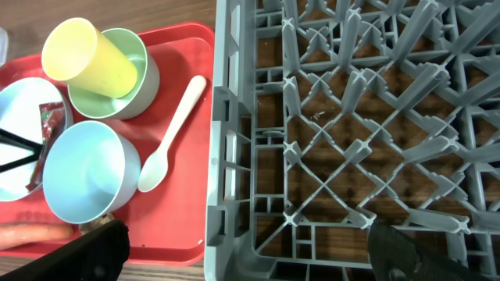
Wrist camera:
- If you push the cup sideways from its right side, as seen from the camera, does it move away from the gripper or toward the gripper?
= away from the gripper
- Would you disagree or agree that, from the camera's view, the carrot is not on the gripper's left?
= disagree
